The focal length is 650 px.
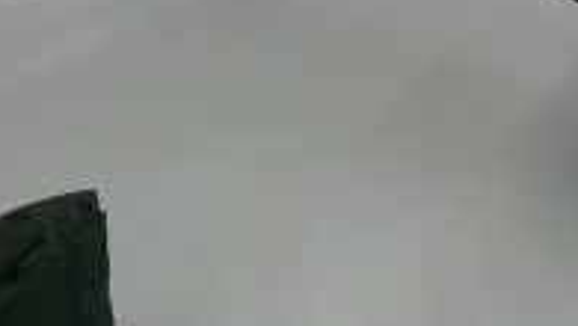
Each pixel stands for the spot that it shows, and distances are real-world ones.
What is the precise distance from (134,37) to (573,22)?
0.302 meters

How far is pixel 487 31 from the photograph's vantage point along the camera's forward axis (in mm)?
377

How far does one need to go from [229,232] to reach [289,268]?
0.022 m

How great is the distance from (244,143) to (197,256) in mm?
59

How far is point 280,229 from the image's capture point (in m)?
0.216

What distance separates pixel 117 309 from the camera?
7.03 inches

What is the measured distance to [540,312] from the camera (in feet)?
0.717

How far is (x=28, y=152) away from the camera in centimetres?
21.3

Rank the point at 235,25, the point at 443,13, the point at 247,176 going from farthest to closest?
the point at 443,13 → the point at 235,25 → the point at 247,176

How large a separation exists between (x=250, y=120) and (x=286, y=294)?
3.25 inches

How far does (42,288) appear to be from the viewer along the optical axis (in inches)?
3.09

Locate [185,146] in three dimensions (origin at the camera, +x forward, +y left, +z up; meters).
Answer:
(0.234, 0.036, 0.005)

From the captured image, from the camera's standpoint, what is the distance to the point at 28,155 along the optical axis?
212 mm

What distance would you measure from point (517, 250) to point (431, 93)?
0.097 meters

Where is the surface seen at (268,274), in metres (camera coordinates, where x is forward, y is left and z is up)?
(0.201, 0.006, -0.035)

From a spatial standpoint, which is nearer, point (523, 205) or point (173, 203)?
point (173, 203)

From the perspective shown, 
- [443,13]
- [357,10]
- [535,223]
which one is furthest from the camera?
[443,13]

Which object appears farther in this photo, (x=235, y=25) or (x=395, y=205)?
(x=235, y=25)

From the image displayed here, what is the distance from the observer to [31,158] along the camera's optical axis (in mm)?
211

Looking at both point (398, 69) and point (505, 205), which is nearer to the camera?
point (505, 205)

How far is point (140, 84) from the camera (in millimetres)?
253

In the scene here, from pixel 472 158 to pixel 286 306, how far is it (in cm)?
12.6

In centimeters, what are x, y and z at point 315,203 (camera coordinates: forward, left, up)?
(23.1, -1.0, -1.5)
